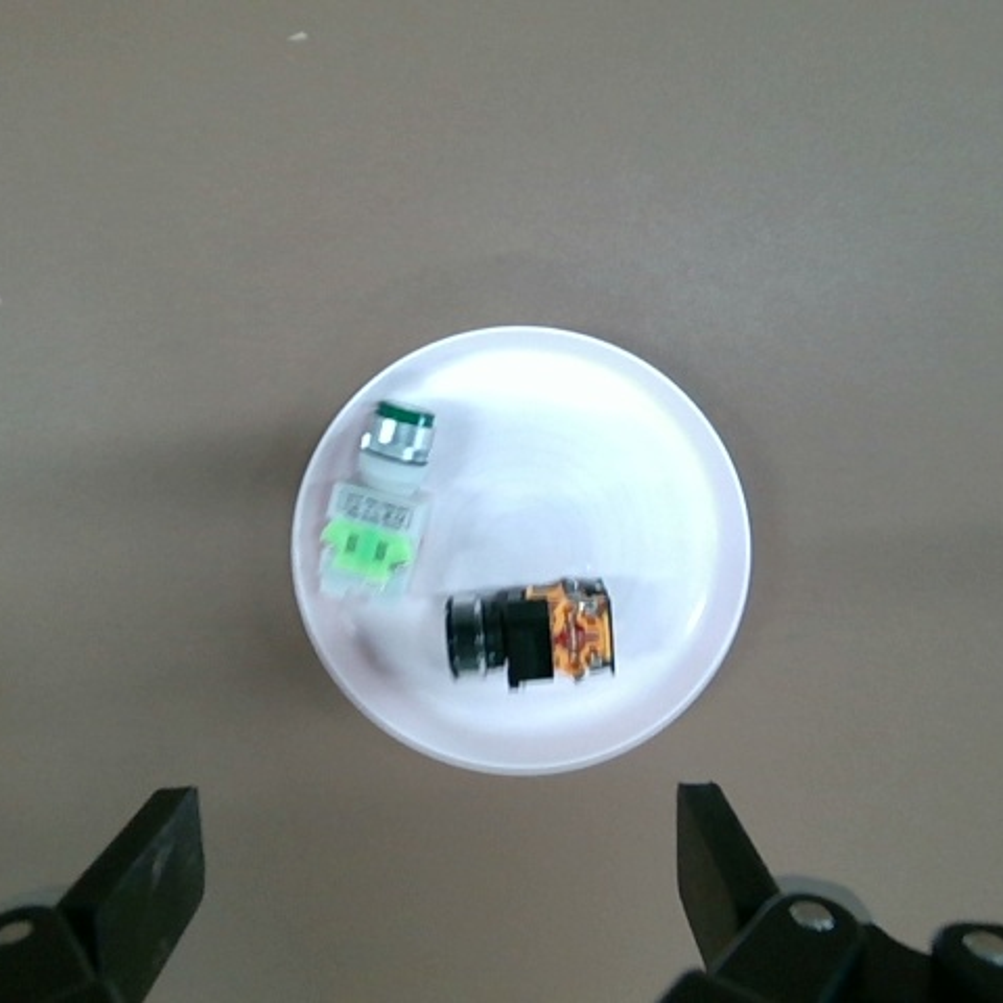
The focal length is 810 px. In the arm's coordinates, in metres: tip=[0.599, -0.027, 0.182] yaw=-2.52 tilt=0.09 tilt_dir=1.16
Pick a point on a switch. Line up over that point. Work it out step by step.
Switch: at (533, 636)
Going straight down, the gripper lands at: (493, 574)
Offset right in the image ≈ 0.018 m
Offset up in the image ≈ -0.018 m
Image right, in the arm's axes = (cos(yaw), sin(yaw)) = (cos(-2.52), sin(-2.52)) = (-0.813, -0.582)
Image up, in the arm's axes = (-sin(yaw), cos(yaw)) = (0.582, -0.813)
Move = offset right * image right + offset up * image up = 0.018 * (-0.813, -0.582) + (-0.018) * (0.582, -0.813) = (-0.025, 0.004) m
Target = tip + move = (0.599, -0.027) + (-0.025, 0.004) = (0.574, -0.023) m
Distance to move = sqrt((-0.025)^2 + 0.004^2) = 0.025 m
Lined up before the move (within 0.02 m)? 0.025 >= 0.02, so no
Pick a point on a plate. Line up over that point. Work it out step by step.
Plate: at (655, 460)
Going straight down, the gripper lands at: (493, 574)
Offset right in the image ≈ 0.067 m
Offset up in the image ≈ 0.049 m
Image right, in the arm's axes = (cos(yaw), sin(yaw)) = (cos(-2.52), sin(-2.52)) = (-0.813, -0.582)
Image up, in the arm's axes = (-sin(yaw), cos(yaw)) = (0.582, -0.813)
Move = offset right * image right + offset up * image up = 0.067 * (-0.813, -0.582) + 0.049 * (0.582, -0.813) = (-0.026, -0.079) m
Target = tip + move = (0.599, -0.027) + (-0.026, -0.079) = (0.573, -0.106) m
Distance to move = sqrt((-0.026)^2 + (-0.079)^2) = 0.083 m
Lined up before the move (within 0.02 m)? 0.083 >= 0.02, so no
